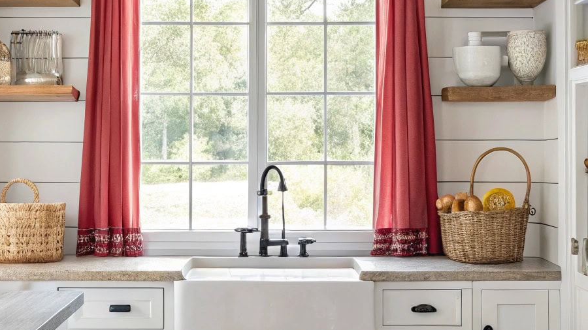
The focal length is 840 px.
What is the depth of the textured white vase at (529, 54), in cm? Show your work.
Edges: (526, 30), (526, 84)
Physical size: about 22.6 cm
Size in the image = 84 - 30 = 54 px
Distance from the camera = focal length * physical size / size in the image = 840 * 22.6 / 54 = 351.6 cm
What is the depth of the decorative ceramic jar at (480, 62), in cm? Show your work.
Edges: (479, 31), (479, 86)
Physical size: about 23.2 cm
Size in the image = 86 - 31 = 55 px
Distance from the camera = focal length * physical size / size in the image = 840 * 23.2 / 55 = 354.3 cm
